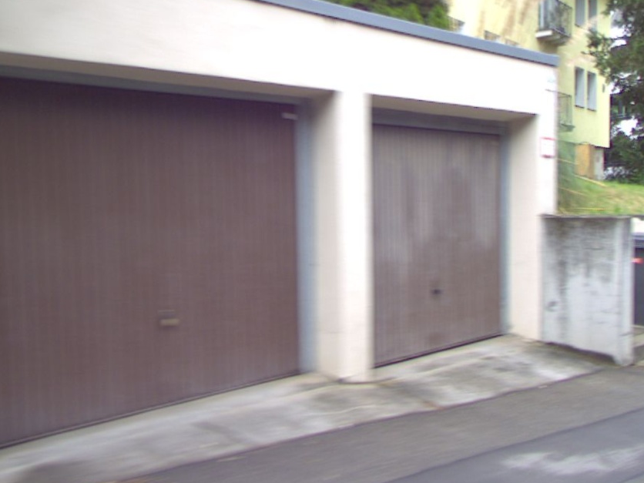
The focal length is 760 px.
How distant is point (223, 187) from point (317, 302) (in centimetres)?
134

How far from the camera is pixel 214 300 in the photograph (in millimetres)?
5497

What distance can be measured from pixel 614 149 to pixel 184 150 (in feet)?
114

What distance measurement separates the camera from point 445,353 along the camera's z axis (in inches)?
297

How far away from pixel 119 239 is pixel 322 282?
6.36 feet

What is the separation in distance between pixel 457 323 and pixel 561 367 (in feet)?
3.44

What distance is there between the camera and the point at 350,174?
6211mm

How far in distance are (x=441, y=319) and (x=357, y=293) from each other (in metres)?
1.65

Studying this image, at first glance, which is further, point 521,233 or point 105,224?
point 521,233

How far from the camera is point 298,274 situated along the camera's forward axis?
6172 millimetres

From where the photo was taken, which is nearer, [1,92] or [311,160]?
[1,92]

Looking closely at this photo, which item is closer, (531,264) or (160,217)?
(160,217)

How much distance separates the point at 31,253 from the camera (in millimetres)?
4478

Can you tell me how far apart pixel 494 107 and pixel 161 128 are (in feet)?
13.2

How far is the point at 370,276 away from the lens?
22.4ft

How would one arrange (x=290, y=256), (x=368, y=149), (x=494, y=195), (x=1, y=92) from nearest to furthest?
1. (x=1, y=92)
2. (x=290, y=256)
3. (x=368, y=149)
4. (x=494, y=195)

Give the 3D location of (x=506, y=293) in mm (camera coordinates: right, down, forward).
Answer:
(2003, 541, 8576)

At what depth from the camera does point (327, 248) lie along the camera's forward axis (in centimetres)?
626

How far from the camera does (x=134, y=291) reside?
5012 mm

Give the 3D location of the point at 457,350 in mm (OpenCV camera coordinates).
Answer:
(1327, 1031, 7680)

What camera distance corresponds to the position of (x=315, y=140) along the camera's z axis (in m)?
6.27

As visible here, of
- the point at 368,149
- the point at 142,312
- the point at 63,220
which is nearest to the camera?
the point at 63,220

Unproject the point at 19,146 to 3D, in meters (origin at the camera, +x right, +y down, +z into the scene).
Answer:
(-1.79, -0.54, 4.40)
